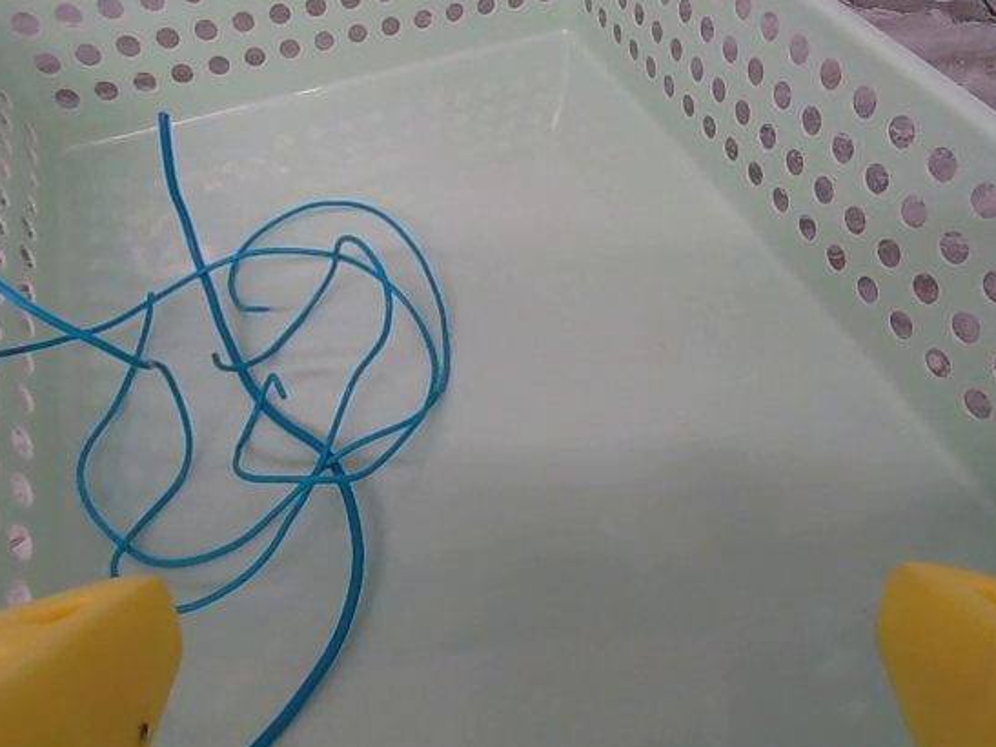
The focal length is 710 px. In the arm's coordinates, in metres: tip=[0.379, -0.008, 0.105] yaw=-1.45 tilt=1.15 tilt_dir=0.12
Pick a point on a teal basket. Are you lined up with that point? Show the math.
Teal basket: pixel (774, 288)
Spot straight below the gripper: (532, 744)
Gap right in the image ~ 0.084 m
Gap up in the image ~ 0.132 m
Image right, in the arm's axes = (cos(yaw), sin(yaw)) = (cos(-1.45), sin(-1.45)) = (0.121, -0.993)
Image up, in the arm's axes = (-sin(yaw), cos(yaw)) = (0.993, 0.121)
Move = gap right * image right + gap up * image up = 0.084 * (0.121, -0.993) + 0.132 * (0.993, 0.121) = (0.141, -0.067) m
Goal = tip + move = (0.379, -0.008) + (0.141, -0.067) = (0.520, -0.075) m
Distance to move = sqrt(0.141**2 + (-0.067)**2) = 0.156 m
Lined up (within 0.02 m)? 0.156 >= 0.02, so no
